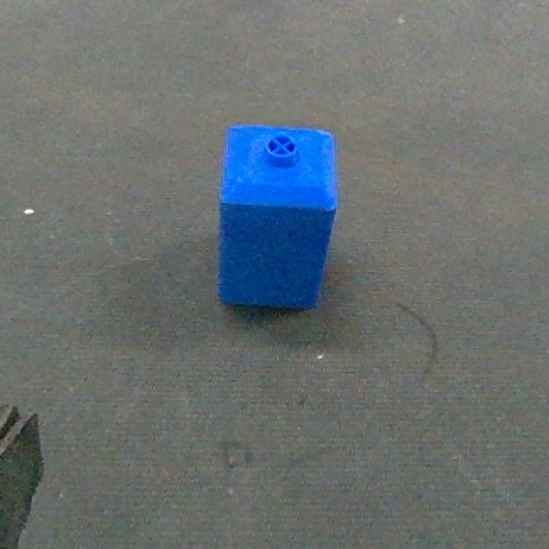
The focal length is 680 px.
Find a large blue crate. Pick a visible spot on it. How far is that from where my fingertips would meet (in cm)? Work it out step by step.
Where the fingertips would meet: at (323, 418), depth ≈ 10.0 cm
Large blue crate: at (277, 193), depth ≈ 25.7 cm
Ahead = object depth − fingertip depth = 25.7 − 10.0 = 15.7 cm
Right of the fingertips ≈ -0.4 cm
Down from the fingertips ≈ -4.9 cm
Straight-line distance = √(ahead² + right² + down²) = √(15.7² + (-0.4)² + (-4.9)²) = 16.5 cm
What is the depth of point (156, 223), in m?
0.339
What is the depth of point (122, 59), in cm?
43.2
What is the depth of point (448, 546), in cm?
24.4
